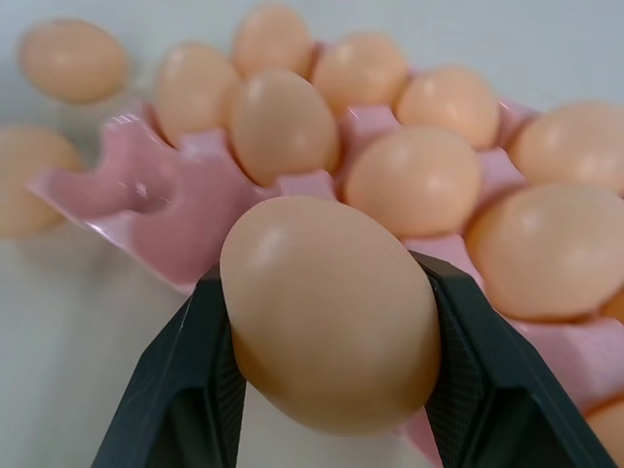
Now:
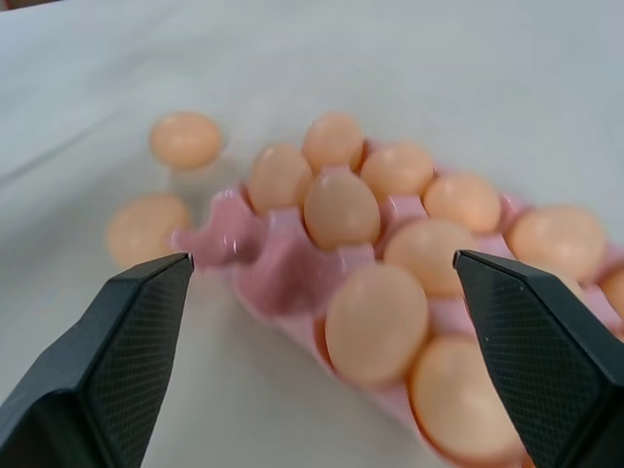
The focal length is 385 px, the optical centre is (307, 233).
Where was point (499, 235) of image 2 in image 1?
[500, 149]
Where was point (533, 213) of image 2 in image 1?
[539, 121]
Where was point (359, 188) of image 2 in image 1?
[305, 94]
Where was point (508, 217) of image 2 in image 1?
[508, 128]
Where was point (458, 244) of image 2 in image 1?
[446, 157]
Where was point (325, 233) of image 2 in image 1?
[261, 161]
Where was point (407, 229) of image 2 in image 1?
[375, 146]
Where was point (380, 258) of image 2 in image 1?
[341, 191]
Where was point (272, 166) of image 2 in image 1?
[184, 75]
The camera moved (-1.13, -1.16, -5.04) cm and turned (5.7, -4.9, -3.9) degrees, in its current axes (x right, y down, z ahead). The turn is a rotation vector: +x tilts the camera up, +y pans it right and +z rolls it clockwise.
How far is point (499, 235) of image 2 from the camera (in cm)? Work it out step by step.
Same point in image 1: (500, 149)
Lens distortion: small
Without the rotation = (500, 149) rotated by (-5.7, 4.9, 3.9) degrees = (544, 200)
Disparity in x = 544 - 499 = 45 px
Pixels from centre = 544 - 307 = 237 px
Depth = (focal length * move right - pixels from centre * move ahead) / disparity = (385 * (-1.13) - 237 * (-5.04)) / 45 = (-435.05 - (-1194.48)) / 45 = 759.43 / 45 = 16.9 cm
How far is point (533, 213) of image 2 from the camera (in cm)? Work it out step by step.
Same point in image 1: (539, 121)
Lens distortion: small
Without the rotation = (539, 121) rotated by (-5.7, 4.9, 3.9) degrees = (587, 174)
Disparity in x = 587 - 533 = 54 px
Pixels from centre = 587 - 307 = 280 px
Depth = (focal length * move right - pixels from centre * move ahead) / disparity = (385 * (-1.13) - 280 * (-5.04)) / 54 = (-435.05 - (-1411.2)) / 54 = 976.15 / 54 = 18.1 cm
